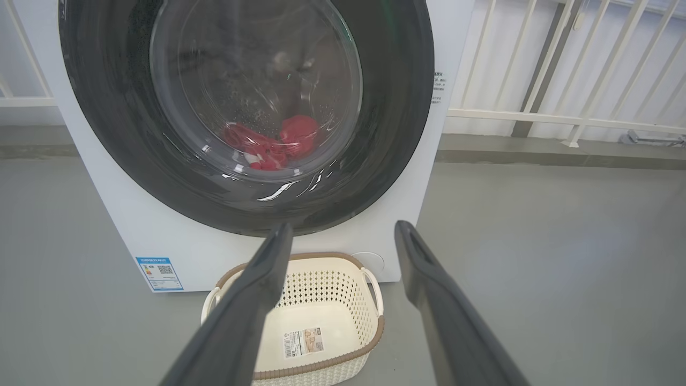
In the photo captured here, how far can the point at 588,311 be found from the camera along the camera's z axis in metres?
0.596

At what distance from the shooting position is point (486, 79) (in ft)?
4.062

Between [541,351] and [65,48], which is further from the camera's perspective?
[541,351]

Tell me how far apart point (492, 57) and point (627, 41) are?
1.833 feet

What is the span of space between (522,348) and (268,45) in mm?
740

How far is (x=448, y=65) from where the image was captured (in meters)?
0.379

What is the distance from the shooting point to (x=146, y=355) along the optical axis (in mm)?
484

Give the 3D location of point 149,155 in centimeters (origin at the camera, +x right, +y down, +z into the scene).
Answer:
(-27.7, -4.8, 37.7)

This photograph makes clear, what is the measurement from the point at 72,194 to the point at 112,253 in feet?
1.346

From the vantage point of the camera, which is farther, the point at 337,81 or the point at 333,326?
the point at 333,326

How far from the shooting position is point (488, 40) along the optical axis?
44.63 inches

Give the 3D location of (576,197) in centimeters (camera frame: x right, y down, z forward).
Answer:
(93.2, 3.7, 100.4)

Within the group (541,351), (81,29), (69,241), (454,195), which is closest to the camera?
(81,29)

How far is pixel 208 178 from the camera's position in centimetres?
41.8

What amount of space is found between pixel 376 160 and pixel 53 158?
1.358 metres

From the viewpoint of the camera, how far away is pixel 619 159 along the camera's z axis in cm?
120.9

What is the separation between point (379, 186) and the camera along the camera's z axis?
1.404 ft

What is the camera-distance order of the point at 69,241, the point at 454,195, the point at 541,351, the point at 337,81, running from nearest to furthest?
the point at 337,81
the point at 541,351
the point at 69,241
the point at 454,195

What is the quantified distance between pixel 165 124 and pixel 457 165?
45.81 inches

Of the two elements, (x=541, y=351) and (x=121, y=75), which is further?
(x=541, y=351)

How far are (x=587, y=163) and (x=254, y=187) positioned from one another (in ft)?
5.086

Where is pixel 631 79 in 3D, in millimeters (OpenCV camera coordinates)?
(1362, -509, 1144)

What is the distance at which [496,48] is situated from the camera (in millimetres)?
1155
